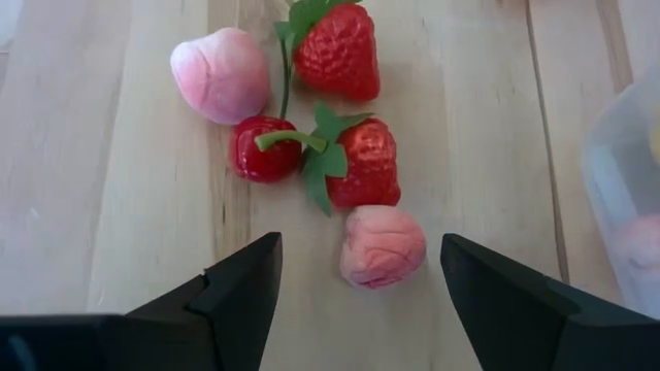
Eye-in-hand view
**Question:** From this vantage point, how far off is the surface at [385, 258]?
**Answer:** 10.1 centimeters.

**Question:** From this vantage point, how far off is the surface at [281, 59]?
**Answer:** 13.8 centimeters.

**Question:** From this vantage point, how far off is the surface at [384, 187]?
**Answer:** 10.8 centimeters.

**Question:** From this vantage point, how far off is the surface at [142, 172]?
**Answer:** 12.4 centimeters.

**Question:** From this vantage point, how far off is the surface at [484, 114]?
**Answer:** 13.9 centimeters.

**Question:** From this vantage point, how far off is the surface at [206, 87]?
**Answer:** 10.6 centimeters.

